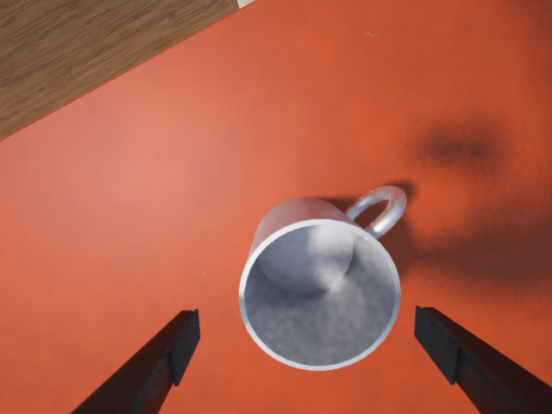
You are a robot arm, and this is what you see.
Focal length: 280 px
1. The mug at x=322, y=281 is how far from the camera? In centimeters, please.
Estimated at 25.5 cm.
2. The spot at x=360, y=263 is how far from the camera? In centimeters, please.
Estimated at 22.6 cm.
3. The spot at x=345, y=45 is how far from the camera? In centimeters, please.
Estimated at 22.7 cm.
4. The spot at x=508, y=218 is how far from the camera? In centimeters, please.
Estimated at 24.8 cm.
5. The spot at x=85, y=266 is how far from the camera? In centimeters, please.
Estimated at 25.9 cm.
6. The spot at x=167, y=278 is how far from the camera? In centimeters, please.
Estimated at 26.0 cm.
